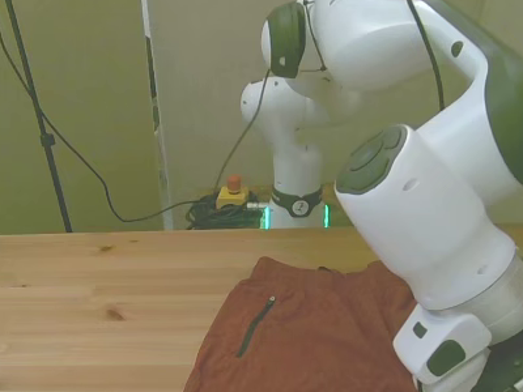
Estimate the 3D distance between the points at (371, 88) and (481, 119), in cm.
20.9
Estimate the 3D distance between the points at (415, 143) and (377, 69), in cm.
23.1
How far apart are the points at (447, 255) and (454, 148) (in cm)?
10.4
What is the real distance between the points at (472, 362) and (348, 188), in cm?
17.4
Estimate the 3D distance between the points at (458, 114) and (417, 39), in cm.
13.1
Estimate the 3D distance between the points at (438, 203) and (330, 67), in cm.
28.9
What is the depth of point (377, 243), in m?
0.401
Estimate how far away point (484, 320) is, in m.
0.392
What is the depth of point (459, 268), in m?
0.384
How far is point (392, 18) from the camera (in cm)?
53.3
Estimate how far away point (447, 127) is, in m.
0.432
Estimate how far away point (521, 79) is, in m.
0.401
